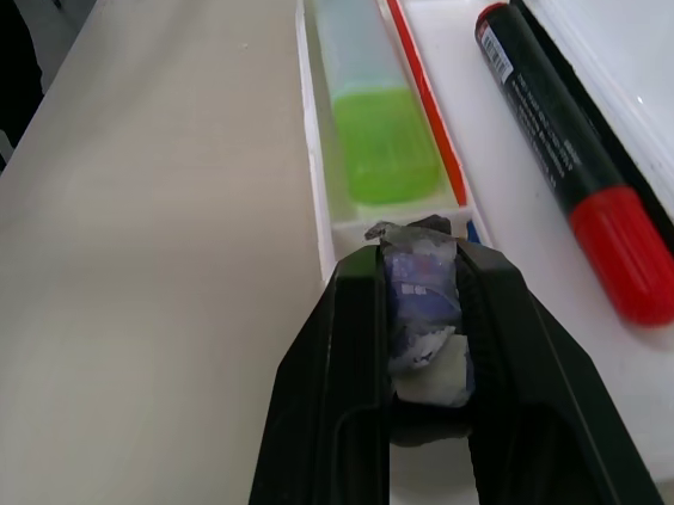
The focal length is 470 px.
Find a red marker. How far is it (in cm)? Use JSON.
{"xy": [643, 282], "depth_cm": 11.4}
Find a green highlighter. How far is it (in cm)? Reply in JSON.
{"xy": [391, 156], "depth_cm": 14.1}
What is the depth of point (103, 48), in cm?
20.5
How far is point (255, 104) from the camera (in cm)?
18.4
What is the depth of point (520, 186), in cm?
15.4
